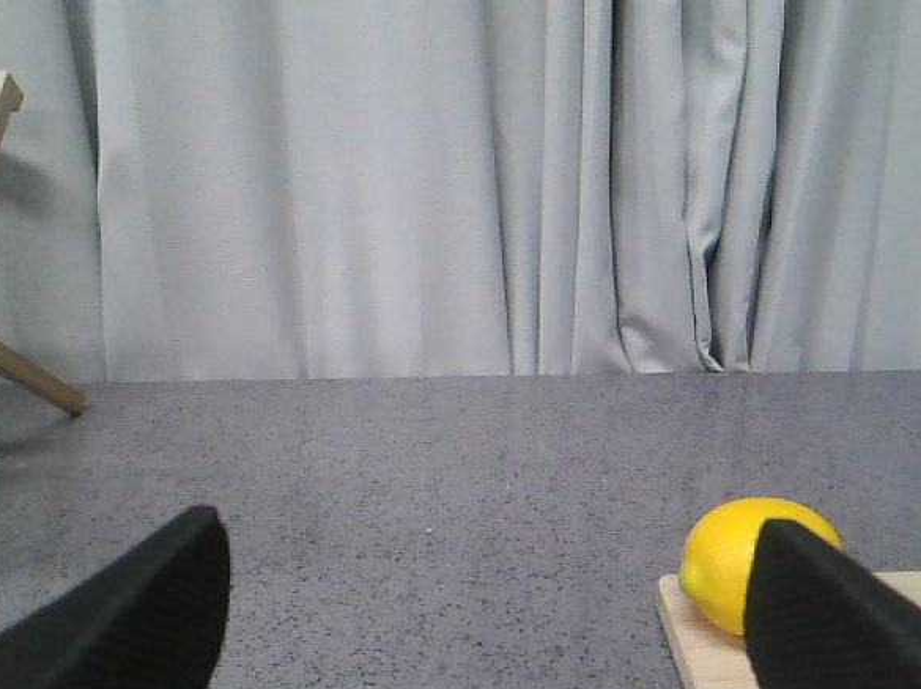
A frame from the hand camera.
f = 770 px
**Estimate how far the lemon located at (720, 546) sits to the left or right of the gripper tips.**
Right: 11.4 centimeters

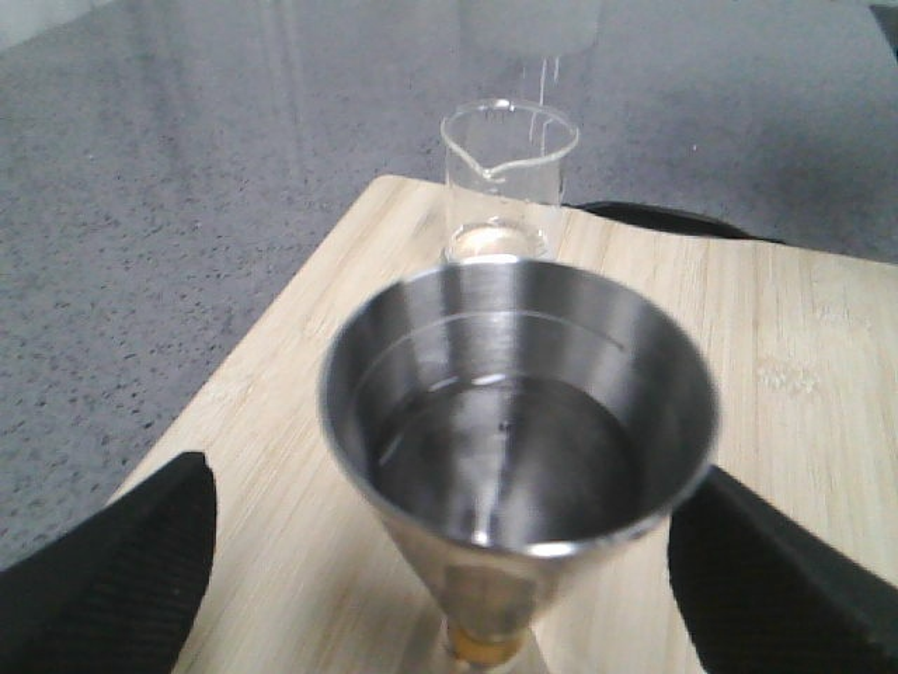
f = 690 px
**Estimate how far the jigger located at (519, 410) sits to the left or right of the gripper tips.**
Right: 1.1 centimeters

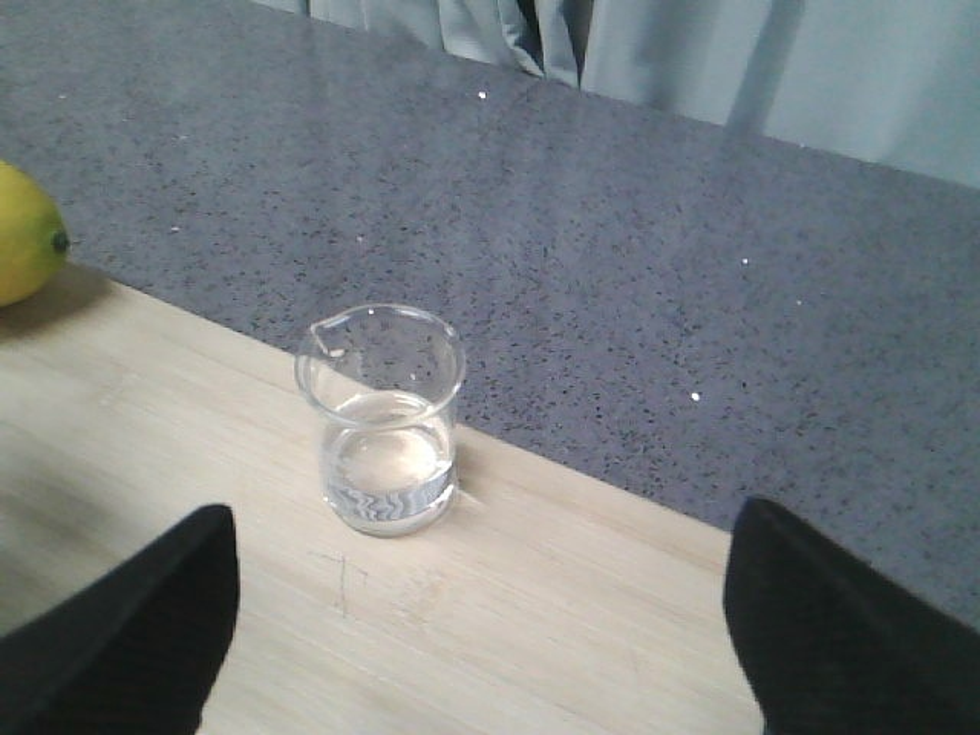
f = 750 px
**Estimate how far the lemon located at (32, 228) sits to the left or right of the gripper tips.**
Left: 17.0 centimeters

